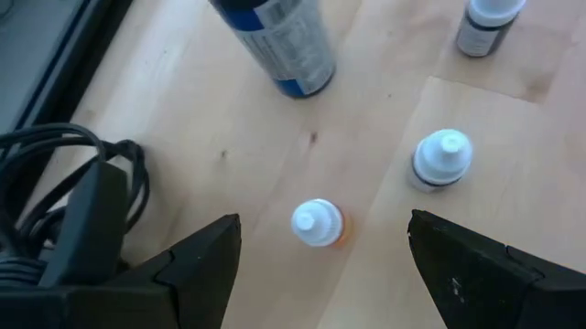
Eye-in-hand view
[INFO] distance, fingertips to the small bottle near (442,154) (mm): 46
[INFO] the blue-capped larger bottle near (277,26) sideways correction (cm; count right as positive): -1.6
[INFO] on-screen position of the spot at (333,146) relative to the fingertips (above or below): above
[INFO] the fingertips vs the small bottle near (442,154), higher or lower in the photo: lower
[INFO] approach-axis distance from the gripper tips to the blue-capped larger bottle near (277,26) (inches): 0.6
